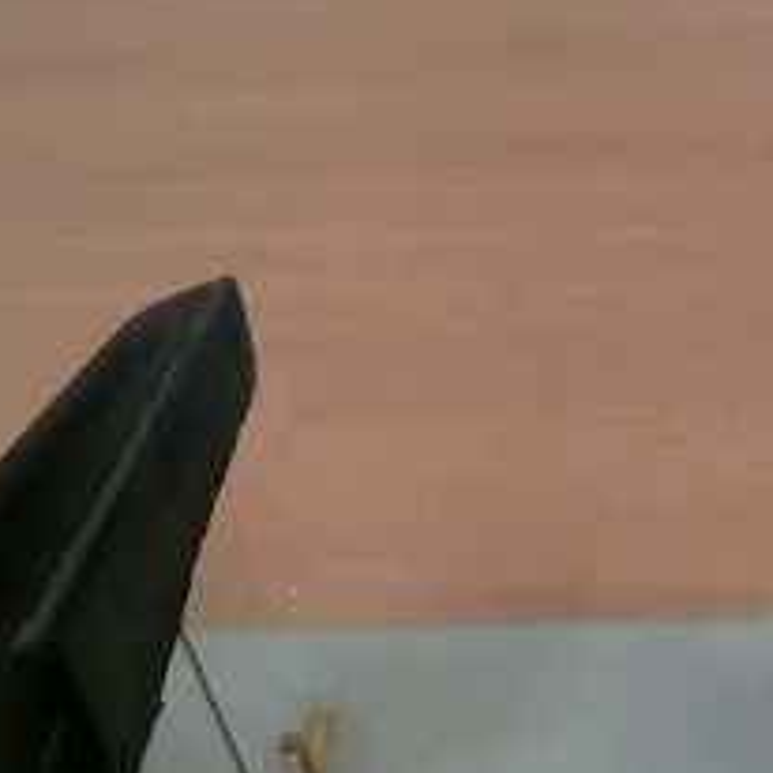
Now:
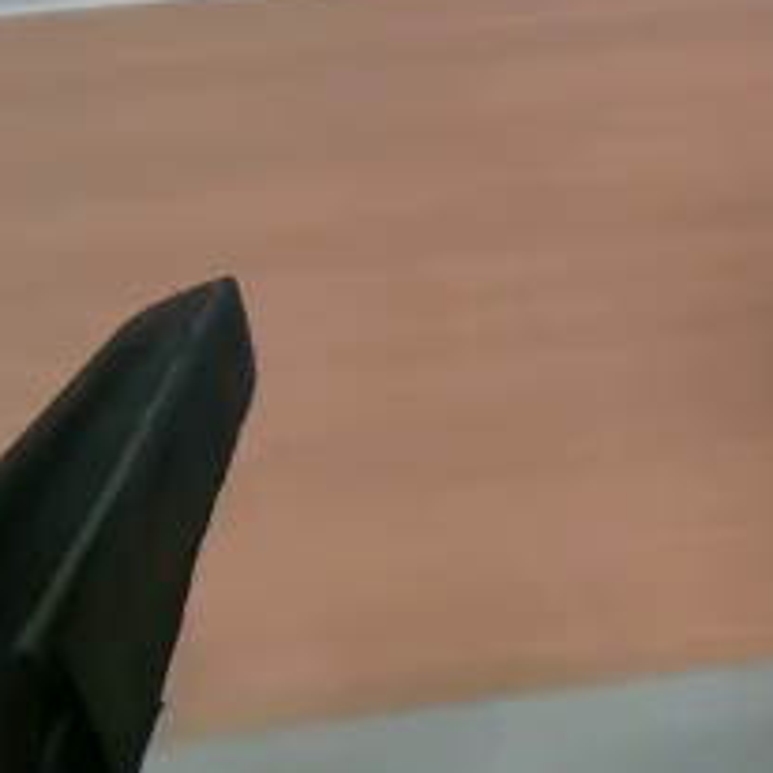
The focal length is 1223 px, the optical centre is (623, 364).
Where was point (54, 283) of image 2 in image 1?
[183, 166]
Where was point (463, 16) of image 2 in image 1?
out of view
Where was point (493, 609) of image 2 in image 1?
[590, 529]
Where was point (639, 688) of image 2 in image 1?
[735, 626]
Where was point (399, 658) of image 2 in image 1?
[490, 568]
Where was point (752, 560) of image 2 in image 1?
out of view
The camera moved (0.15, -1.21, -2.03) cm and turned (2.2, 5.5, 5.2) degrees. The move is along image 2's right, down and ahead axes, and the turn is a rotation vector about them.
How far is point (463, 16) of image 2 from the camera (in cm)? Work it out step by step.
Match in image 1: out of view, so can't triangulate
Estimated depth ~ 78.2 cm
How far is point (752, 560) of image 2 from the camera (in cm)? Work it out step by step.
Match in image 1: out of view, so can't triangulate
Estimated depth ~ 42.6 cm
